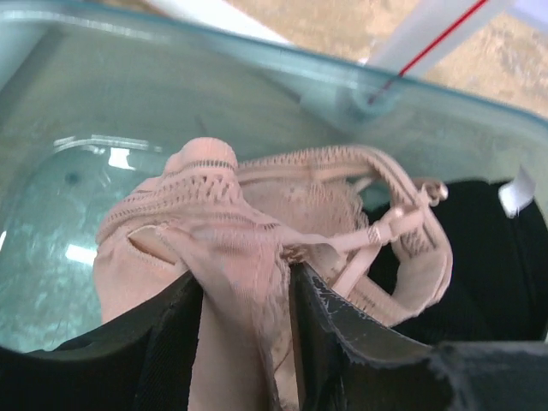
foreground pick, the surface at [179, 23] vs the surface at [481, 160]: The surface at [179, 23]
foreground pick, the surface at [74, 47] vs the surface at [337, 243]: The surface at [337, 243]
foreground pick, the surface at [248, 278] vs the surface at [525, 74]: The surface at [248, 278]
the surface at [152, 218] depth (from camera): 14.2 cm
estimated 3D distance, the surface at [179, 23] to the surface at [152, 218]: 8.3 cm
